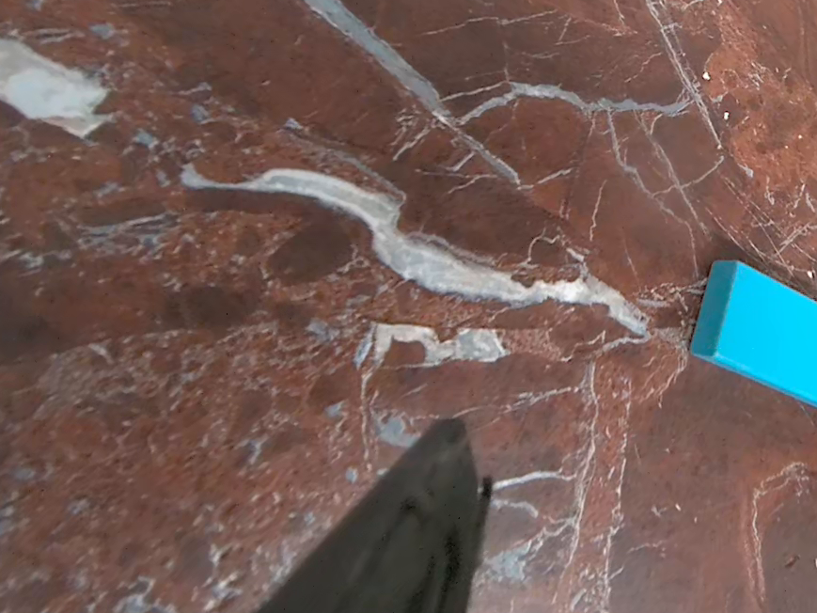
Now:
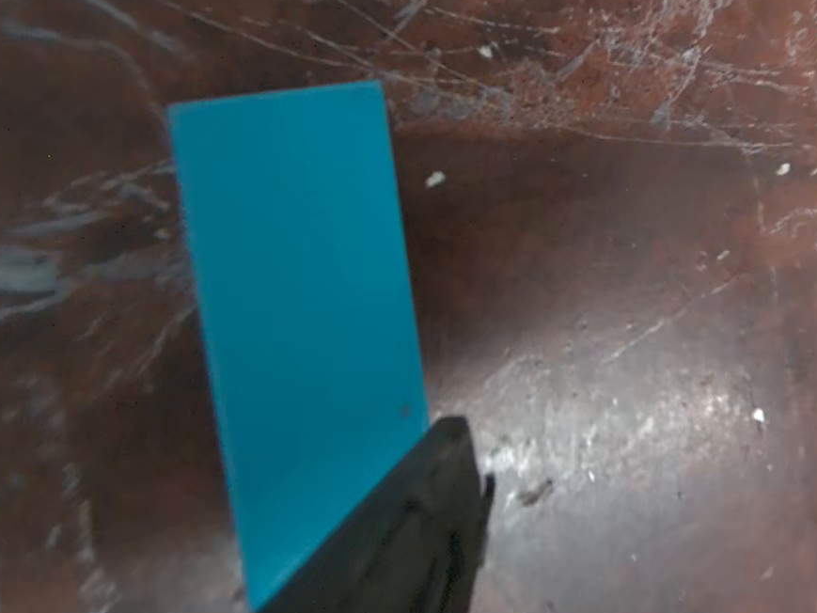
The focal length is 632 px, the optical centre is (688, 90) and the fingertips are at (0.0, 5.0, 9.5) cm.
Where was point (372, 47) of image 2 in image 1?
[770, 256]
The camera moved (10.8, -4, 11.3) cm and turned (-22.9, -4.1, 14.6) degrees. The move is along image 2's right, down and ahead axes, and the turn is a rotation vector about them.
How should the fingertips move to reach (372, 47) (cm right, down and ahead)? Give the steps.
Match in image 1: (770, 256)
Lens distortion: small
Without the rotation = (770, 256) rotated by (22.9, 4.1, -14.6) degrees = (822, -30)
Disparity in x = 822 - 372 = 450 px
Pixels from centre = 822 - 688 = 134 px
Depth = (focal length * move right - pixels from centre * move ahead) / disparity = (632 * 10.8 - 134 * 11.3) / 450 = (6825.6 - 1514.2) / 450 = 5311.4 / 450 = 11.8 cm
Right of the camera = (x - centre x) * depth / focal length = (372 - 688) * 11.8 / 632 = -5.9 cm
Down from the camera = (y - centre y) * depth / focal length = (47 - 90) * 11.8 / 632 = -0.8 cm
From the fingertips = (right, down, depth) - fingertips = (-5.9, -0.8, 11.8) - (0.0, 5.0, 9.5) = (-5.9, -5.8, 2.3) cm
Is that point where the fingertips would close? no
